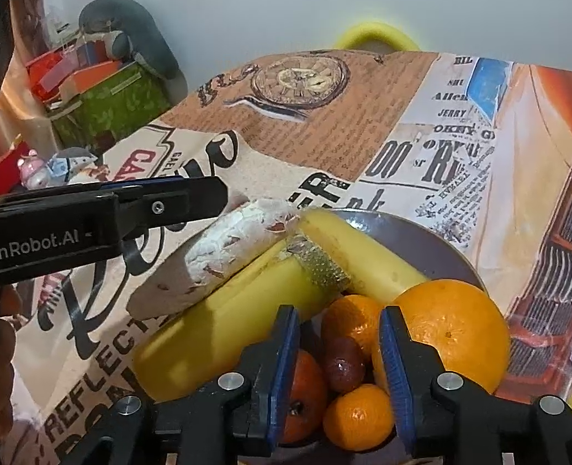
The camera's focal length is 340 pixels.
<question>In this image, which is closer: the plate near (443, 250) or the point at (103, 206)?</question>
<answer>In this photo, of the plate near (443, 250) and the point at (103, 206), the one closer to the camera is the point at (103, 206).</answer>
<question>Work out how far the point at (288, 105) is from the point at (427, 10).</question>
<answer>The point at (427, 10) lies at a distance from the point at (288, 105) of about 86.3 cm.</answer>
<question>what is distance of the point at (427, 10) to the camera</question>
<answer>The range from the camera to the point at (427, 10) is 87.3 cm.</answer>
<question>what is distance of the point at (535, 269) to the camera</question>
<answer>The z-distance from the camera to the point at (535, 269) is 17.8 cm.</answer>
